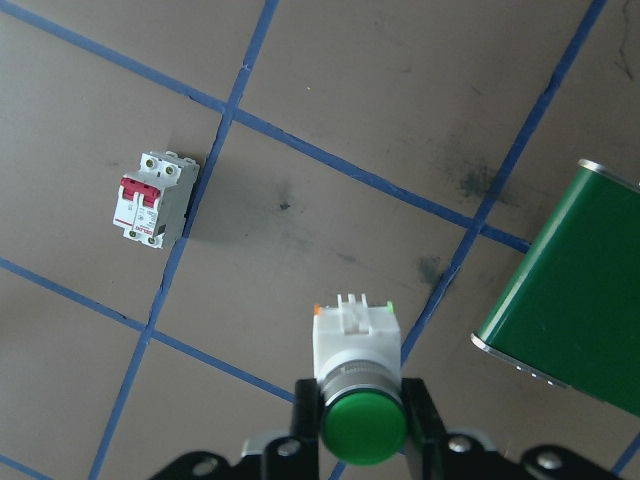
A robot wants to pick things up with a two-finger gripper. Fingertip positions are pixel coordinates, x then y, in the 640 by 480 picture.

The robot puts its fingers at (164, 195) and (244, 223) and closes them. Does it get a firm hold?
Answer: No

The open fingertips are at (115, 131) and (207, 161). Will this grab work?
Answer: No

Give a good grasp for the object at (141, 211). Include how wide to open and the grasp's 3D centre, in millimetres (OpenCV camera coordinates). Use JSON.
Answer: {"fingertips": [[112, 194], [191, 207]], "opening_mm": 70, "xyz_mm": [-148, -31, 395]}

